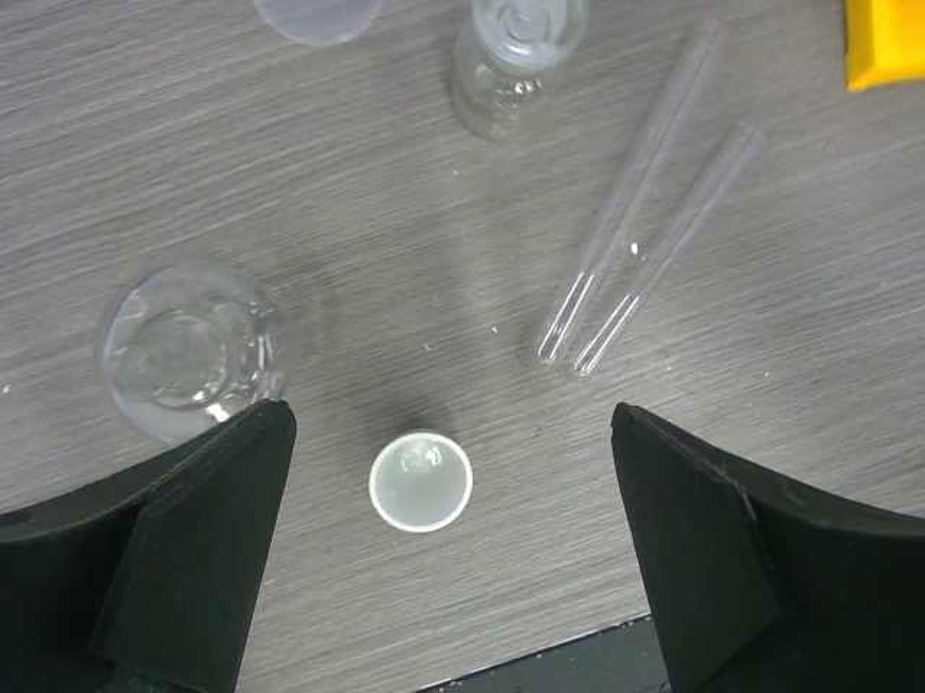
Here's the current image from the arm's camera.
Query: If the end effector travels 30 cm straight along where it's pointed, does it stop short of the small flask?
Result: no
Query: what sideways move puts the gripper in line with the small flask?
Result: 2.1 cm right
